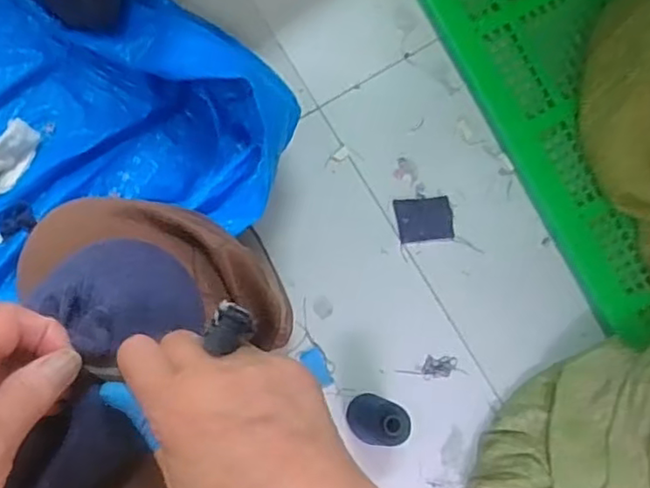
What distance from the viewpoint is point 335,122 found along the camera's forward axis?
3.045 feet

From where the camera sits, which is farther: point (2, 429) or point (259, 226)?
point (259, 226)

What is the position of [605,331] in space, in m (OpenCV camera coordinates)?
(0.389, 0.130, 0.939)

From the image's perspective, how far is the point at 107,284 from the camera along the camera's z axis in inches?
12.45

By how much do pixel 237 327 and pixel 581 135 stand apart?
822 millimetres

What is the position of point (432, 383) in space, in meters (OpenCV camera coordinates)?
(0.145, 0.197, 0.875)

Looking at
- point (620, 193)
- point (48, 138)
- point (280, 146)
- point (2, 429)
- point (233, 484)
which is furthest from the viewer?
point (620, 193)

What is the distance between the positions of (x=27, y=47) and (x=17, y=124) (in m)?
0.126

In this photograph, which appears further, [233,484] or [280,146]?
[280,146]

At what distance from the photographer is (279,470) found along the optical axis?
0.255m

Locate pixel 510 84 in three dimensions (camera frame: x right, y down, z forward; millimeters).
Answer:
(260, -222, 998)

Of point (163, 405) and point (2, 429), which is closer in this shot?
point (2, 429)

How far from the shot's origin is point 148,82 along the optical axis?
86.6 cm

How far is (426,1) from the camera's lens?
3.248 ft

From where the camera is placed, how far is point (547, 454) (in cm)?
85.1

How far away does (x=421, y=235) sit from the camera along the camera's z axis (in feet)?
2.992

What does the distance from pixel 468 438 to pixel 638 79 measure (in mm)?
526

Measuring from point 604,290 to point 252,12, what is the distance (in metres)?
0.648

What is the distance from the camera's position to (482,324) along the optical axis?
0.916 m

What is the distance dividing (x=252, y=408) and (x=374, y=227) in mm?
656

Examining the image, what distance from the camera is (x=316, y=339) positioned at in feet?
2.800

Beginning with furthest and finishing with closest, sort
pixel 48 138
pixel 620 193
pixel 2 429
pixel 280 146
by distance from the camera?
1. pixel 620 193
2. pixel 48 138
3. pixel 280 146
4. pixel 2 429

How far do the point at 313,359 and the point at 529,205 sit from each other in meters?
0.386
